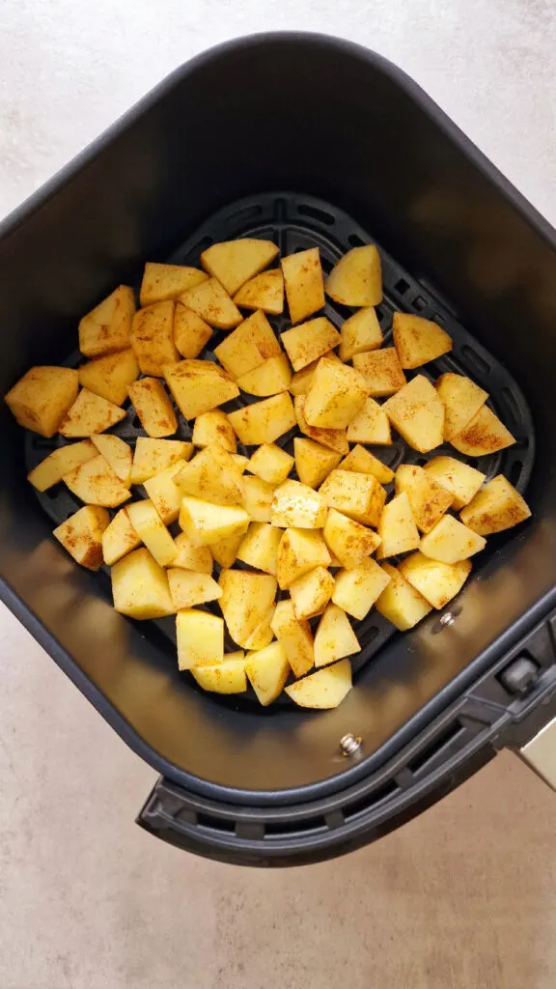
Input: The pile of potato cubes at <260, 491>: how wide?
Options: 0.188m | 0.389m
Output: 0.188m
Input: The yellow potato chunk at <418, 414>: how wide?
Options: 0.007m | 0.018m | 0.011m | 0.030m
Output: 0.030m
Input: The perforated basket bottom at <402, 296>: how wide?
Options: 0.117m | 0.191m | 0.071m
Output: 0.191m
Input: Tell me the distance from the viewpoint to the pile of potato cubes at <260, 491>.
Options: 0.459m | 0.307m
Output: 0.459m
Input: Estimate depth: the diced potato cube at <293, 637>.
Options: 0.672m | 0.448m | 0.298m
Output: 0.448m
